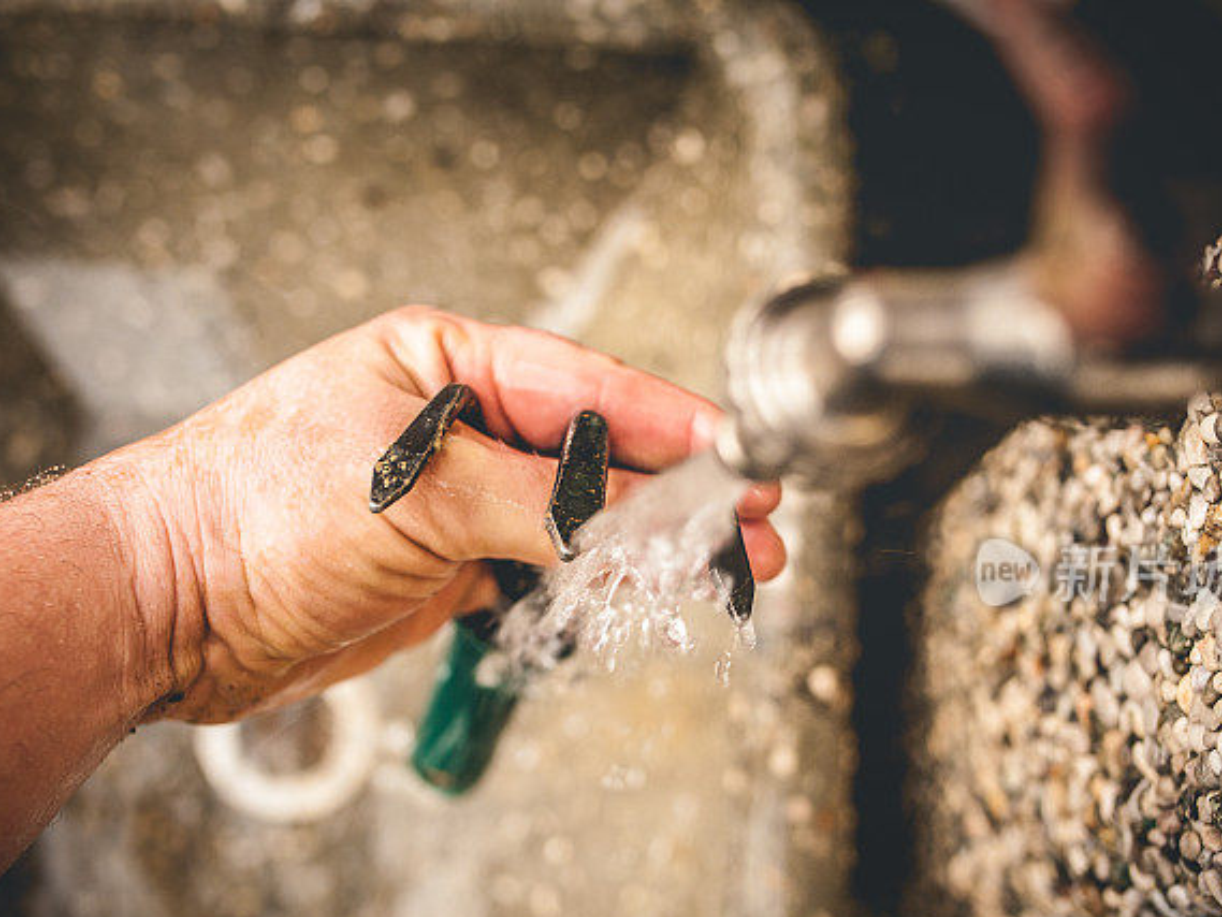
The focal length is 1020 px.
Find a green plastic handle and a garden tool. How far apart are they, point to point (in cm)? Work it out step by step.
Green plastic handle: at (462, 716), depth: about 32.1 cm
Garden tool: at (473, 651), depth: about 29.9 cm
Difference across the image: about 2.3 cm
Depth difference = 32.1 - 29.9 = 2.2 cm
Distance = sqrt(difference across the image^2 + depth difference^2) = sqrt(2.3^2 + 2.2^2) = 3.2 cm
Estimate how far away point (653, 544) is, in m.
0.235
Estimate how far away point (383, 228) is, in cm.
40.7
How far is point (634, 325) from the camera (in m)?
0.402
